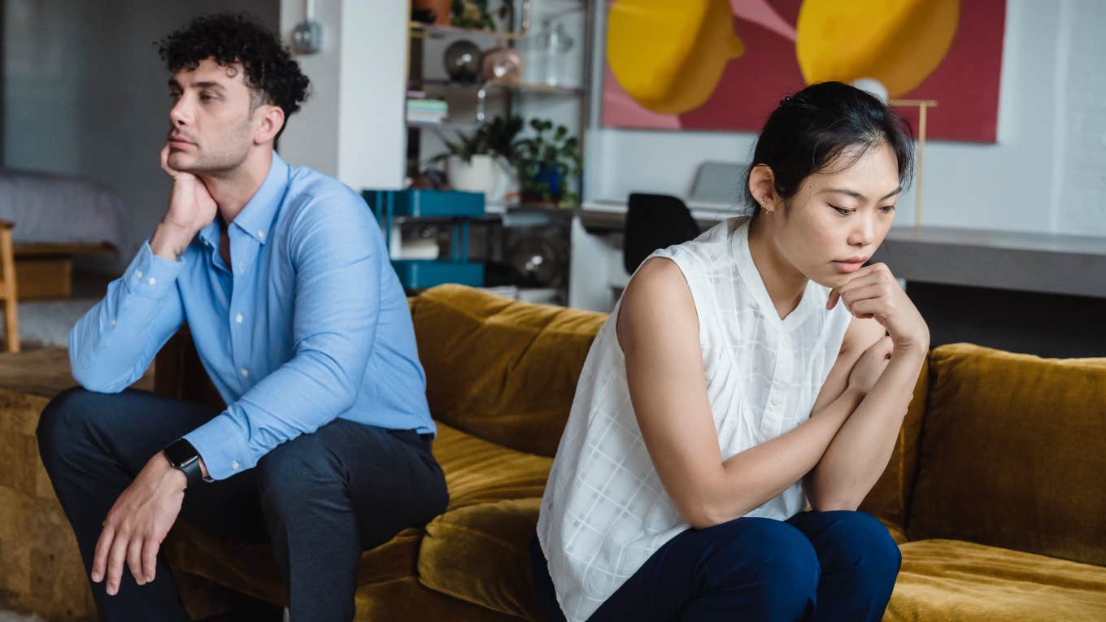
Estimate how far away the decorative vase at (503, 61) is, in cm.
527.0
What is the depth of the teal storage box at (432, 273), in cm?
420.3
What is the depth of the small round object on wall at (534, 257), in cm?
543.4
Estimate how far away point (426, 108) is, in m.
4.730
